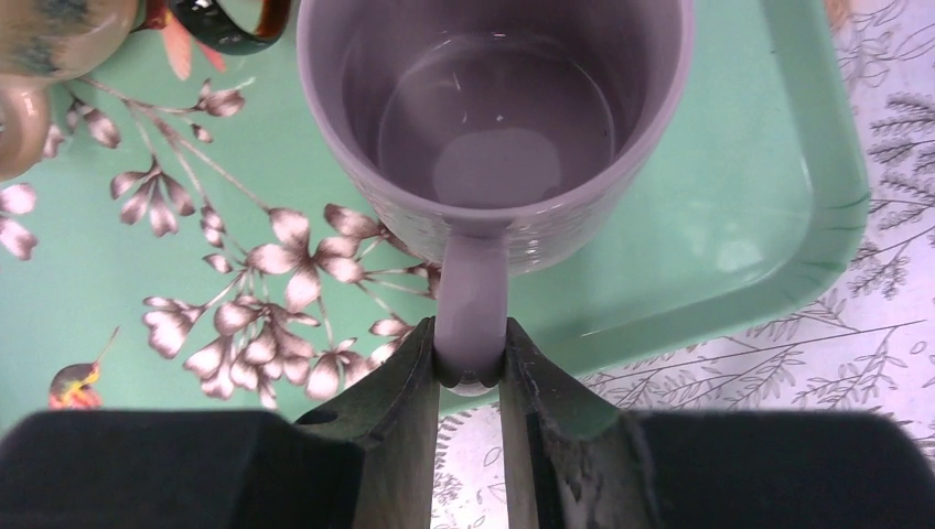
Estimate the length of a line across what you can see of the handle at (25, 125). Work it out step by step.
Real size: about 3.3 cm
Edge pixels: (25, 88), (25, 171)
Size in the image = 171 - 88 = 83 px
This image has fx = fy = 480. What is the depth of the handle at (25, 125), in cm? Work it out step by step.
Distance = focal length * real size / size in the image = 480 * 3.3 / 83 = 19.1 cm
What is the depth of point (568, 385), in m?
0.091
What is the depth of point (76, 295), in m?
0.244
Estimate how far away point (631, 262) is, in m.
0.204
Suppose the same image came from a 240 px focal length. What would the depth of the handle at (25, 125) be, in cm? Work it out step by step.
Distance = focal length * real size / size in the image = 240 * 3.3 / 83 = 9.5 cm
